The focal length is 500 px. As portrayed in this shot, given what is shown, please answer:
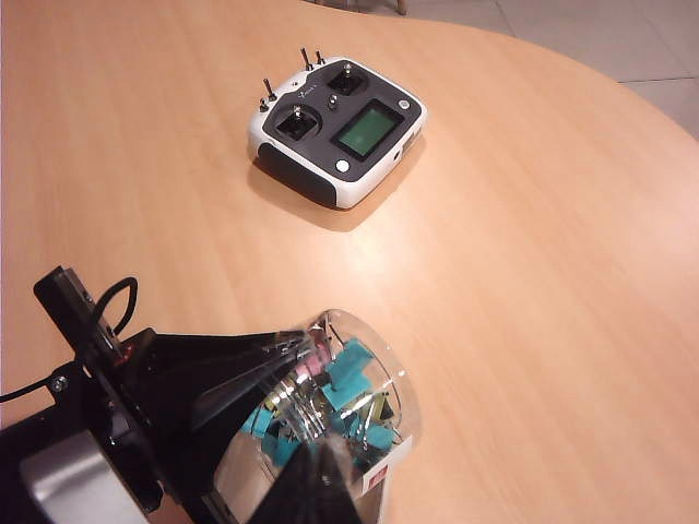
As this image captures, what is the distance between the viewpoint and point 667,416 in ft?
1.359

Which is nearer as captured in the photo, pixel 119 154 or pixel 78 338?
pixel 78 338

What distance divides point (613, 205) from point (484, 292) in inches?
7.40

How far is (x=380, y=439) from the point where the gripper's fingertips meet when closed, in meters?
0.188

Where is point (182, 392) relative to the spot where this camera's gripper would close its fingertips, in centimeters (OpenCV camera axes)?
(-7.5, 2.7, 14.6)

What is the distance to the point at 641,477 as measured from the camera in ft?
1.273

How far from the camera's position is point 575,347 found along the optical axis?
448mm

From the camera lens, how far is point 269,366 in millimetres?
257

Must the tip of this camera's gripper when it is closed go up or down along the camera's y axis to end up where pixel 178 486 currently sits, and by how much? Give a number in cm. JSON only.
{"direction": "down", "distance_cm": 7.2}

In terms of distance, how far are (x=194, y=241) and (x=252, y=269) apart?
7.0 cm

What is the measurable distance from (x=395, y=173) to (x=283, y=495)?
505mm

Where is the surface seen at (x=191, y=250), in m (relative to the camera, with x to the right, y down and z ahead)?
(-0.166, -0.010, 0.502)

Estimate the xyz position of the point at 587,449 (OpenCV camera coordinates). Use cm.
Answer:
(18.5, 15.1, 40.0)

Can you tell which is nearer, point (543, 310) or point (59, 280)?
point (59, 280)

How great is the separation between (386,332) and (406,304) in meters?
0.036

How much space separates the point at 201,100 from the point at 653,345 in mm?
569

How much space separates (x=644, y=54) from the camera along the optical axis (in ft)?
6.229

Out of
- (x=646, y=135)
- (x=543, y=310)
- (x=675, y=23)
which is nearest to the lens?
(x=543, y=310)

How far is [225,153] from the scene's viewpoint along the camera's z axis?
0.579 m

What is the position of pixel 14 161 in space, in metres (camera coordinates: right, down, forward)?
(-0.389, -0.113, 0.568)

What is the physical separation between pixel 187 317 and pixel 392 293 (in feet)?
0.635

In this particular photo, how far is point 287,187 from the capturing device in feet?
1.806

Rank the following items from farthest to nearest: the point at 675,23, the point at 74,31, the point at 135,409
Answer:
the point at 675,23 → the point at 74,31 → the point at 135,409

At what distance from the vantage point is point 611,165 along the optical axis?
572mm

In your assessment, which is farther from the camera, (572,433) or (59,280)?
(572,433)

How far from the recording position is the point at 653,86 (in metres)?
1.809

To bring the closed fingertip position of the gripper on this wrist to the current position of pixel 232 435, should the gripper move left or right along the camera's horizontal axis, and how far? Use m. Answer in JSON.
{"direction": "left", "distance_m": 0.054}
